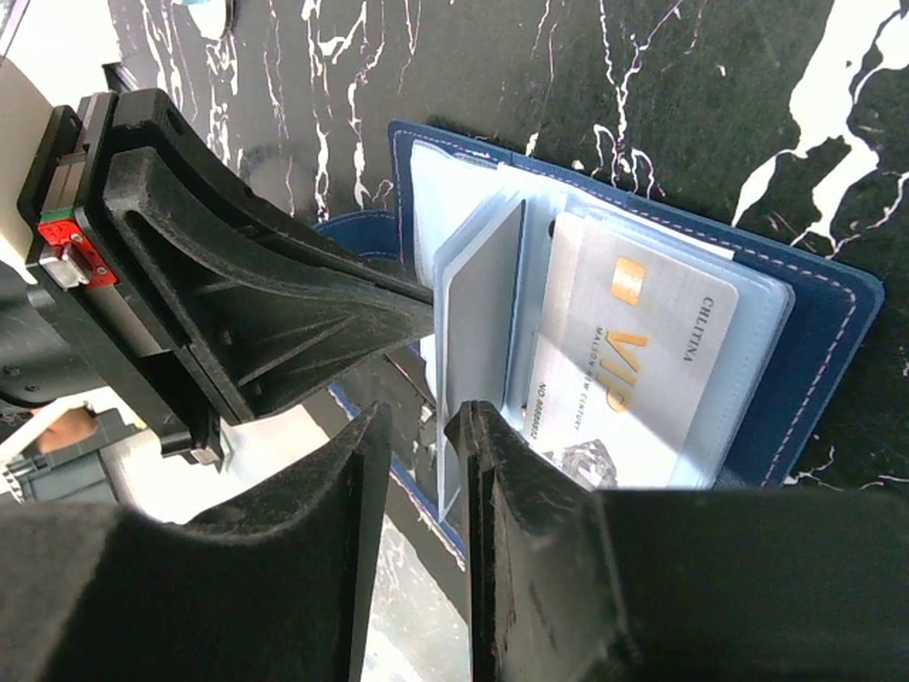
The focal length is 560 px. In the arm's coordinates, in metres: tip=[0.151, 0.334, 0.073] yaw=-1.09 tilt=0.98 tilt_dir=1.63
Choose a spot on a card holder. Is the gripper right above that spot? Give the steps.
Card holder: pixel (838, 297)
Spot straight below the gripper: (547, 355)
Error right in the picture ≈ 0.066 m
Error up in the picture ≈ 0.043 m
Picture right, in the arm's axes = (cos(yaw), sin(yaw)) = (cos(-1.09), sin(-1.09)) = (0.462, -0.887)
Picture up, in the arm's axes = (-sin(yaw), cos(yaw)) = (0.887, 0.462)
Move = error right × picture right + error up × picture up = 0.066 × (0.462, -0.887) + 0.043 × (0.887, 0.462) = (0.069, -0.039) m
New position = tip + move = (0.151, 0.334) + (0.069, -0.039) = (0.220, 0.295) m
Distance to move = √(0.069² + (-0.039)²) = 0.079 m
Lined up (within 0.02 m)? 0.079 ≥ 0.02, so no
